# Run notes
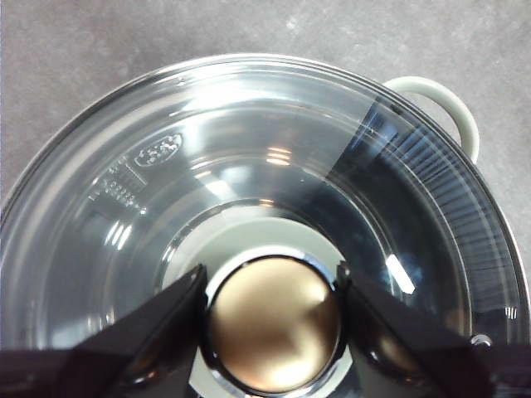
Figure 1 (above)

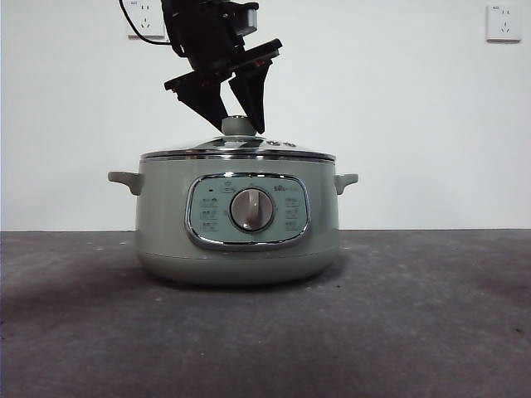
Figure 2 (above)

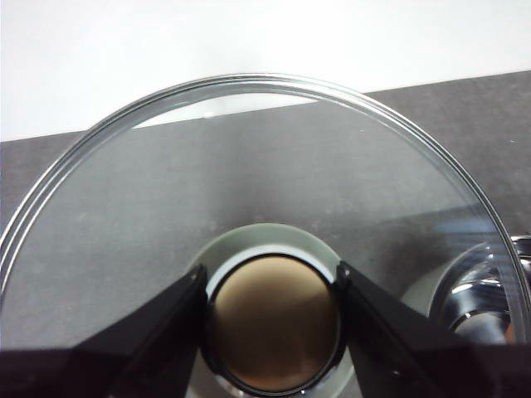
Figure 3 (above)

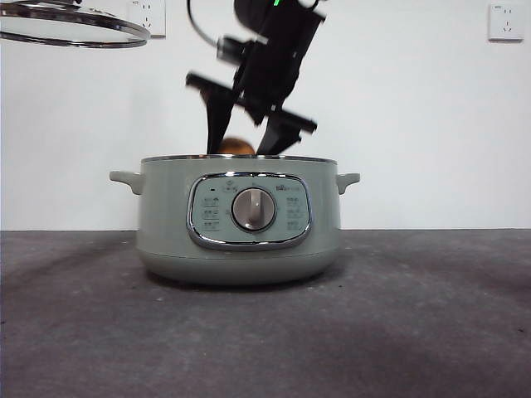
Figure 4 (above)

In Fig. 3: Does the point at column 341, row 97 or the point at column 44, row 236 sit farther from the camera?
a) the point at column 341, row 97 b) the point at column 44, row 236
b) the point at column 44, row 236
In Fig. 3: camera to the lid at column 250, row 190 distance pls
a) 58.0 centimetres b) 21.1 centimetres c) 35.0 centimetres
a) 58.0 centimetres
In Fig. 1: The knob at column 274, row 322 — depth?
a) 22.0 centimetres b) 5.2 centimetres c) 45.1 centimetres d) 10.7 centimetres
d) 10.7 centimetres
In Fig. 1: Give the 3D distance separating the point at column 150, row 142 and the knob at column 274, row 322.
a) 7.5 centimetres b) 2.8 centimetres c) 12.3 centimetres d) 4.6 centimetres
c) 12.3 centimetres
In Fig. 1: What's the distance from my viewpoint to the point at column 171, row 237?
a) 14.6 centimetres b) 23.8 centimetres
b) 23.8 centimetres
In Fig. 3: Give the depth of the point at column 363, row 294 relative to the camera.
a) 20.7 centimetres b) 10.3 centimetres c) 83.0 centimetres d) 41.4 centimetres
b) 10.3 centimetres
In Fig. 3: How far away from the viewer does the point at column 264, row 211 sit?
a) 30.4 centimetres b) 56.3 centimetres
b) 56.3 centimetres
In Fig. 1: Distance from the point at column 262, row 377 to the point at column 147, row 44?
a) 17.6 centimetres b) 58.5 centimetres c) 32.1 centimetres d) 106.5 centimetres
c) 32.1 centimetres
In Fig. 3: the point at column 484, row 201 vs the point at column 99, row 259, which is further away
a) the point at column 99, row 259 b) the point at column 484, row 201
a) the point at column 99, row 259
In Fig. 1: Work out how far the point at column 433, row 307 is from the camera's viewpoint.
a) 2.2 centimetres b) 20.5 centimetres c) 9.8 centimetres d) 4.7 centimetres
b) 20.5 centimetres
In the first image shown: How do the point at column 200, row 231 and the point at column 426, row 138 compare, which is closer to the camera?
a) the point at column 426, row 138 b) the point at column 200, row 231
a) the point at column 426, row 138
